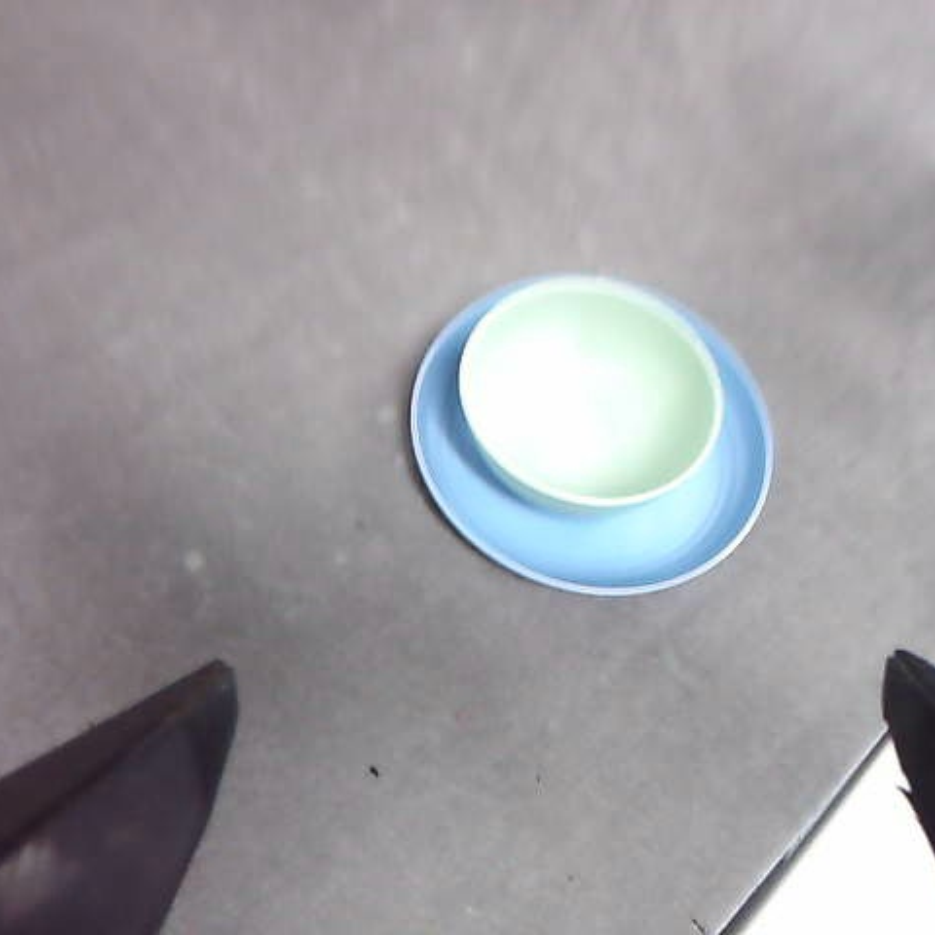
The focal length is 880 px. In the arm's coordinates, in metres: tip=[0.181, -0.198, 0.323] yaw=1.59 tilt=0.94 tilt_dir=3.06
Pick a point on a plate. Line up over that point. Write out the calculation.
Plate: at (735, 497)
Where the gripper would land: (474, 927)
Offset right in the image ≈ 0.131 m
Offset up in the image ≈ 0.210 m
Image right, in the arm's axes = (cos(yaw), sin(yaw)) = (cos(1.59), sin(1.59)) = (-0.019, 1.000)
Image up, in the arm's axes = (-sin(yaw), cos(yaw)) = (-1.000, -0.019)
Move = offset right · image right + offset up · image up = 0.131 · (-0.019, 1.000) + 0.210 · (-1.000, -0.019) = (-0.212, 0.127) m
New position = tip + move = (0.181, -0.198) + (-0.212, 0.127) = (-0.031, -0.071) m
Length of the move = √((-0.212)² + 0.127²) = 0.247 m
Lined up before moving (within 0.02 m)? 0.247 ≥ 0.02, so no
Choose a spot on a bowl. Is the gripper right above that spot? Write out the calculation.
Bowl: at (591, 394)
Where the gripper would land: (474, 927)
Offset right in the image ≈ 0.053 m
Offset up in the image ≈ 0.277 m
Image right, in the arm's axes = (cos(yaw), sin(yaw)) = (cos(1.59), sin(1.59)) = (-0.019, 1.000)
Image up, in the arm's axes = (-sin(yaw), cos(yaw)) = (-1.000, -0.019)
Move = offset right · image right + offset up · image up = 0.053 · (-0.019, 1.000) + 0.277 · (-1.000, -0.019) = (-0.278, 0.048) m
New position = tip + move = (0.181, -0.198) + (-0.278, 0.048) = (-0.097, -0.150) m
Length of the move = √((-0.278)² + 0.048²) = 0.282 m
Lined up (within 0.02 m)? 0.282 ≥ 0.02, so no
